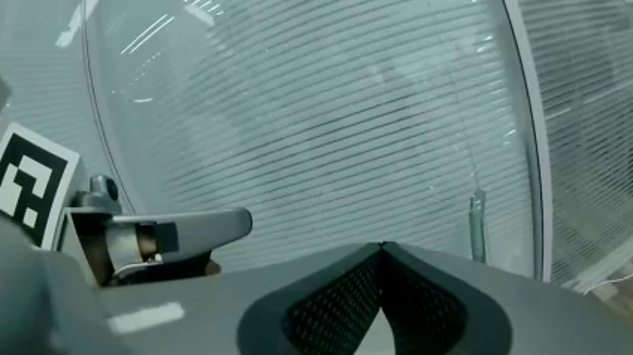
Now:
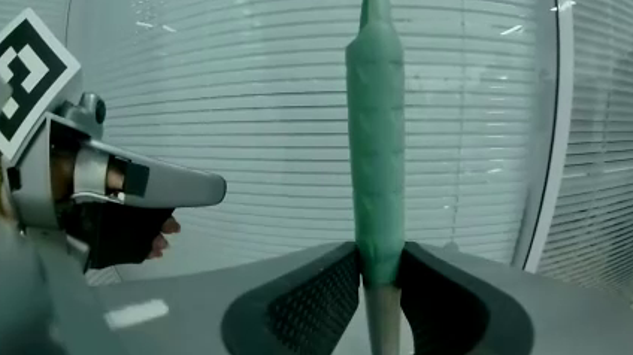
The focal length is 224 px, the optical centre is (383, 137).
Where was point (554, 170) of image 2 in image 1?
[537, 115]
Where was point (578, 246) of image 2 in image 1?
[583, 171]
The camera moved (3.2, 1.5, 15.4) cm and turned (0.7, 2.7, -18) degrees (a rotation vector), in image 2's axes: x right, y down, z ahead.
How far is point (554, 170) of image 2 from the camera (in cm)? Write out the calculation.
In image 1: (537, 115)
Lens distortion: too large to triangulate
Depth by eye ~ 36.3 cm
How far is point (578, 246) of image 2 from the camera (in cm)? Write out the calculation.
In image 1: (583, 171)
Lens distortion: too large to triangulate
Depth by eye ~ 43.8 cm
